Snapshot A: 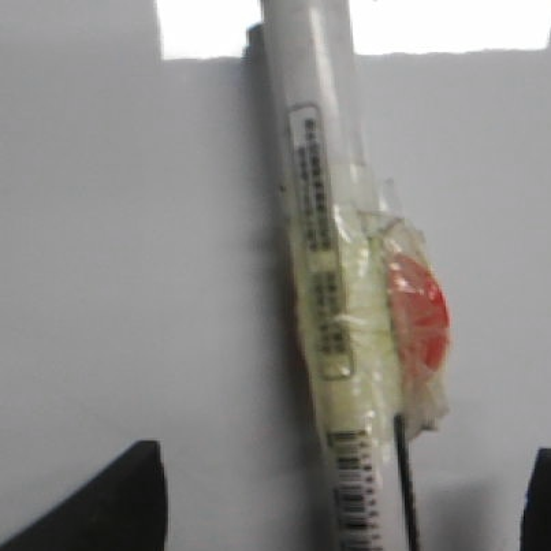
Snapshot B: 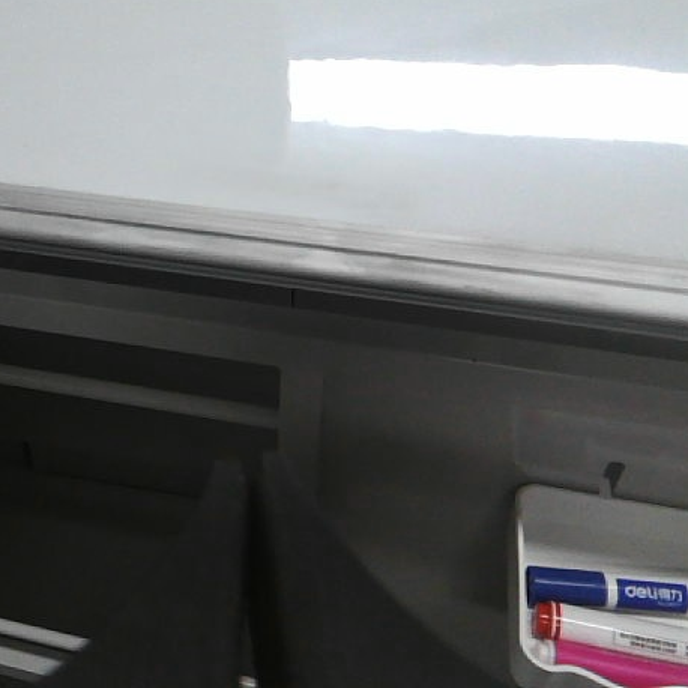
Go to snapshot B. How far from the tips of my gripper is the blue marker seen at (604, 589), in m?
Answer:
Looks like 0.26 m.
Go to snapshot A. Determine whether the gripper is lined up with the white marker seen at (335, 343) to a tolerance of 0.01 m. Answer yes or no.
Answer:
No
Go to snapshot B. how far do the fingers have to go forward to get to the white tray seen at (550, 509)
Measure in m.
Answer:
Roughly 0.19 m ahead of the tips.
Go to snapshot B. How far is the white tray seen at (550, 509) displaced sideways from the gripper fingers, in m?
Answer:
Close to 0.14 m right.
